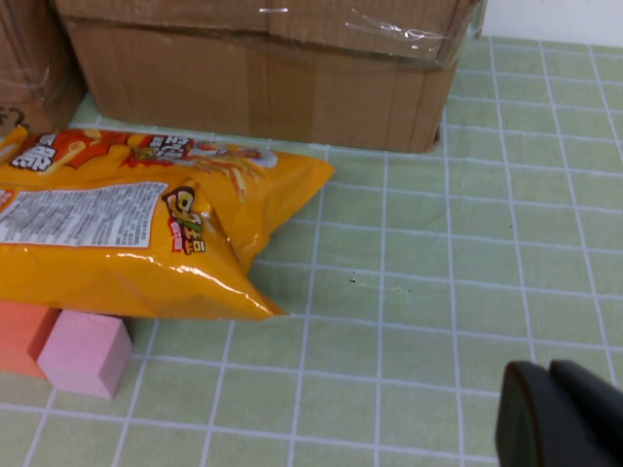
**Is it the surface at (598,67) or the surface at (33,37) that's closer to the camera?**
The surface at (33,37)

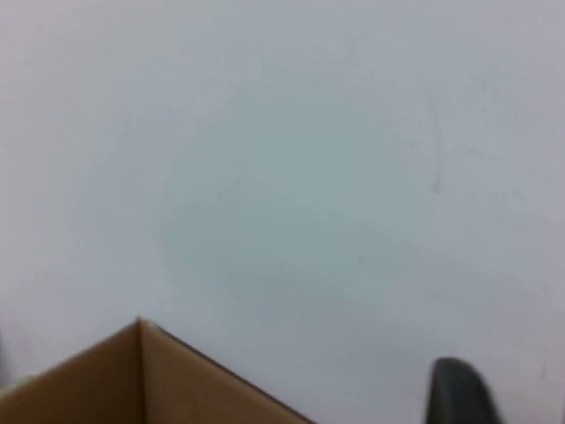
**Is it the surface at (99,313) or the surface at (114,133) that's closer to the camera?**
The surface at (114,133)

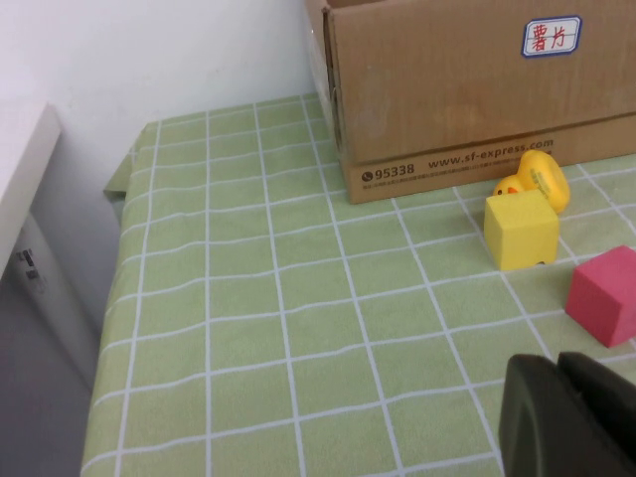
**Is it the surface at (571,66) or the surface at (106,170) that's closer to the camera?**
The surface at (571,66)

